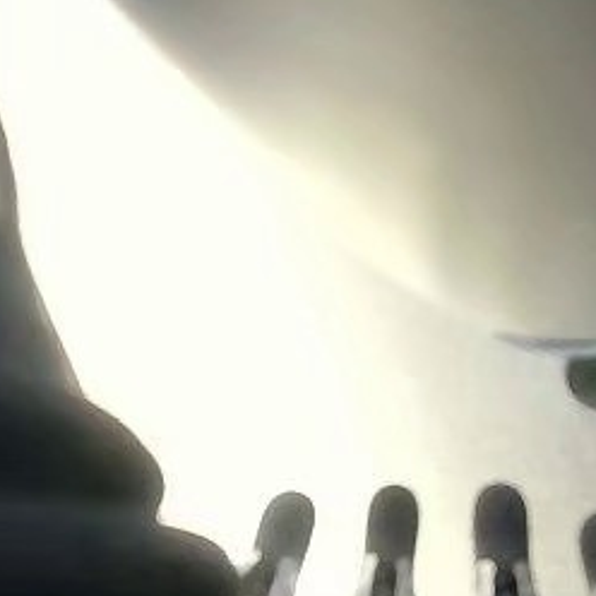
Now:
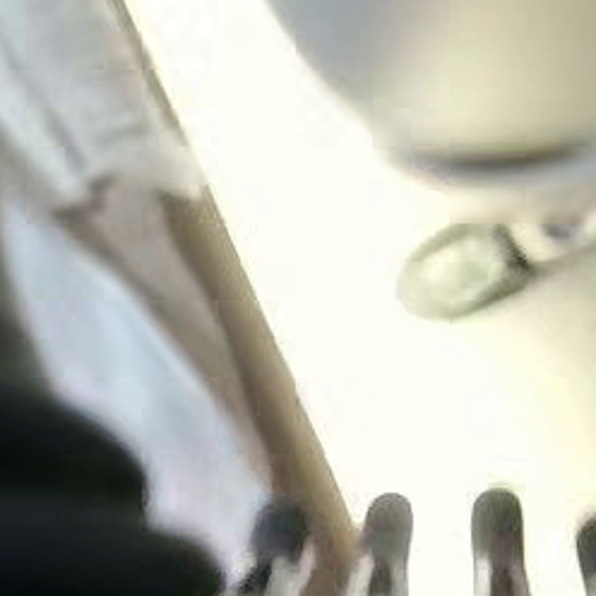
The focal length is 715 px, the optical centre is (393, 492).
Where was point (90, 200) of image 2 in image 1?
out of view
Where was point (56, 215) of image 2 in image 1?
out of view
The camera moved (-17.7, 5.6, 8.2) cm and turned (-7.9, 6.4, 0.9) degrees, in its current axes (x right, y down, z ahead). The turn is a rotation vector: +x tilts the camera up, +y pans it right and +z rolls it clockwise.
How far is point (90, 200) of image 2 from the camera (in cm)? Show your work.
In image 1: out of view, so can't triangulate
Depth ≈ 33.8 cm
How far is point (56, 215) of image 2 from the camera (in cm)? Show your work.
In image 1: out of view, so can't triangulate
Depth ≈ 32.8 cm
